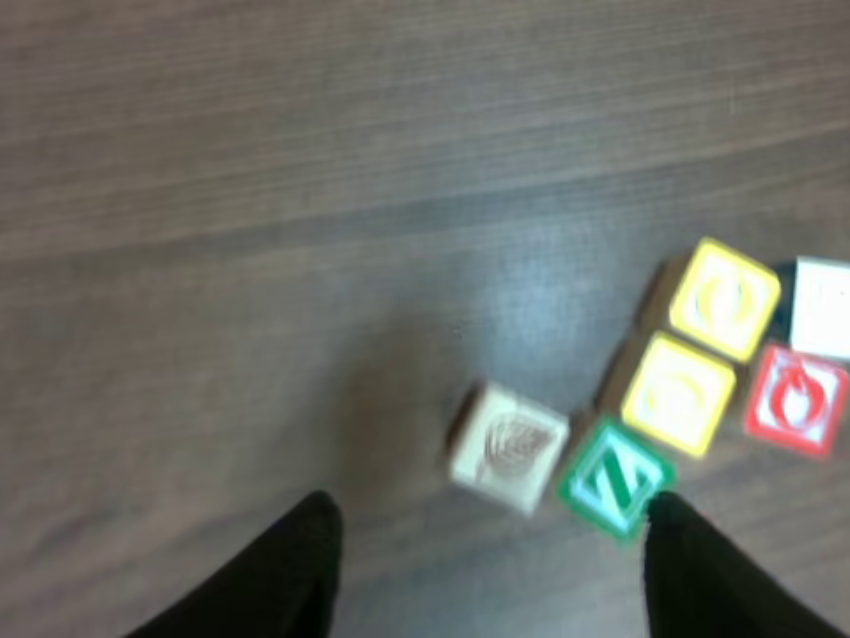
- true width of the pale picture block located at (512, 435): 1.2 inches
